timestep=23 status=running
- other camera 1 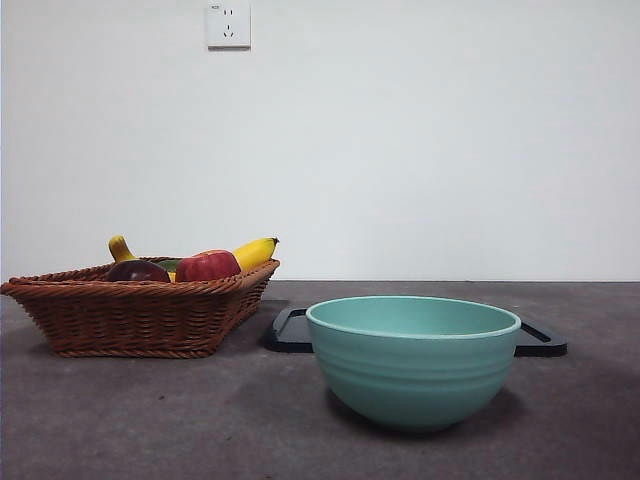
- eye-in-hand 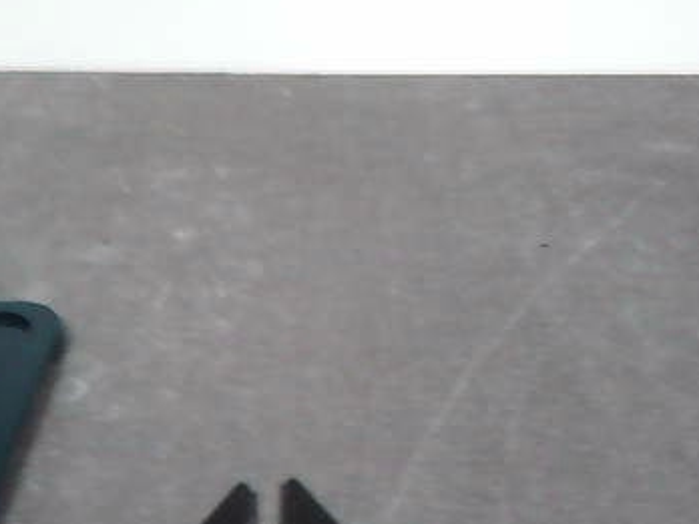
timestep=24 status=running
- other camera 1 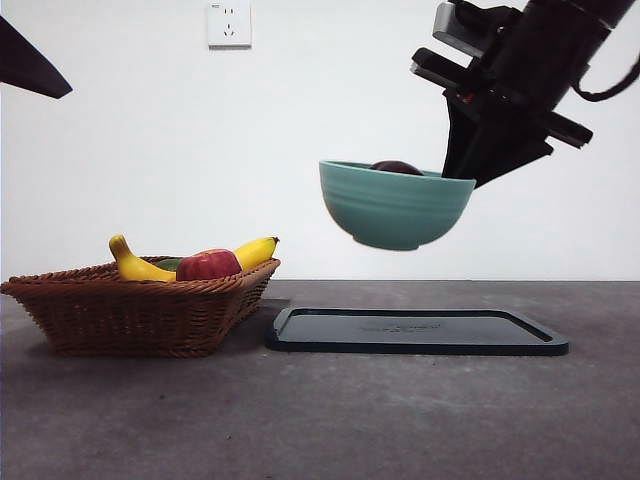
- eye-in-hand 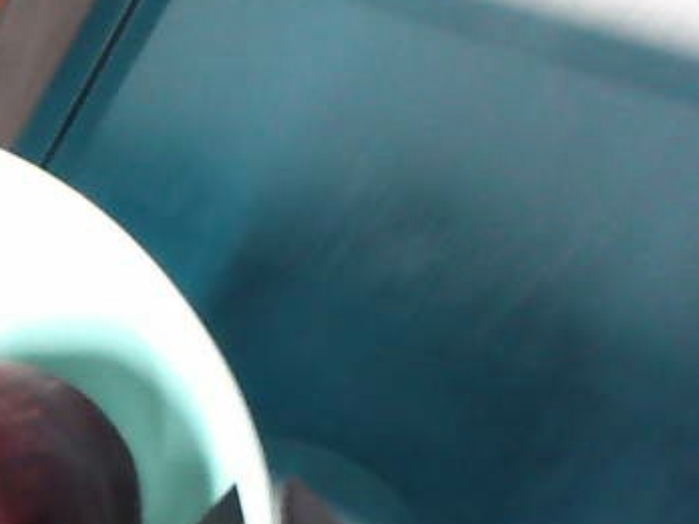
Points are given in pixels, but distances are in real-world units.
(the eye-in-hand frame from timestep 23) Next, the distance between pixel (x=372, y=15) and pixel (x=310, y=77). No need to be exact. about 0.06 metres
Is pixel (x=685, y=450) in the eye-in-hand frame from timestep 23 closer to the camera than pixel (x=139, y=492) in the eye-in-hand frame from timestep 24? no
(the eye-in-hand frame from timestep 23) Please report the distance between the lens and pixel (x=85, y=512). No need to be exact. about 0.29 metres
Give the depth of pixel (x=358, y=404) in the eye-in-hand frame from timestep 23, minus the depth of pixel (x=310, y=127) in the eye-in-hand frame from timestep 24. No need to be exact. 0.06 metres
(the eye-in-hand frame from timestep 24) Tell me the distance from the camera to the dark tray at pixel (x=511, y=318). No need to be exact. about 0.25 metres
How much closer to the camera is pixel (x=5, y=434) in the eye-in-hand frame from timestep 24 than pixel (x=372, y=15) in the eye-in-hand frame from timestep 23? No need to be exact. 0.56 metres
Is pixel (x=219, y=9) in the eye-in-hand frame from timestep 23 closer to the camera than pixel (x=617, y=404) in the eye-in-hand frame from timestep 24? no
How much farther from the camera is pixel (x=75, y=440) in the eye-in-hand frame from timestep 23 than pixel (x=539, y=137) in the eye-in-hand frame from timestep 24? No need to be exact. 0.05 metres
